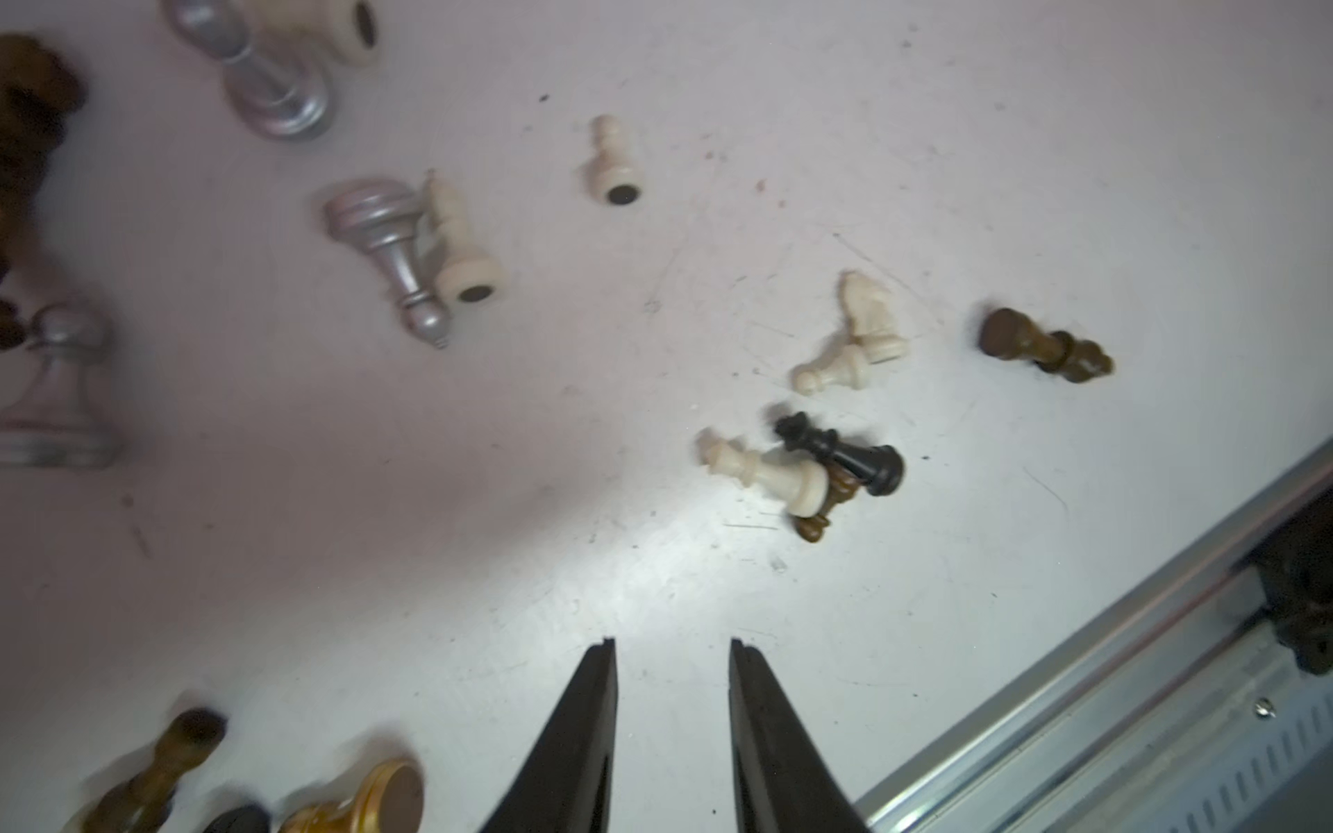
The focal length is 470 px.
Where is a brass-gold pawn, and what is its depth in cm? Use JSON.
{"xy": [386, 805], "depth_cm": 13.7}
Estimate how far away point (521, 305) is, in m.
0.15
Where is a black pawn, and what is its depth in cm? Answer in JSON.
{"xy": [872, 464], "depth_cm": 16.4}
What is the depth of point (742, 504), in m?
0.17
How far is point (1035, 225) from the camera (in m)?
0.18
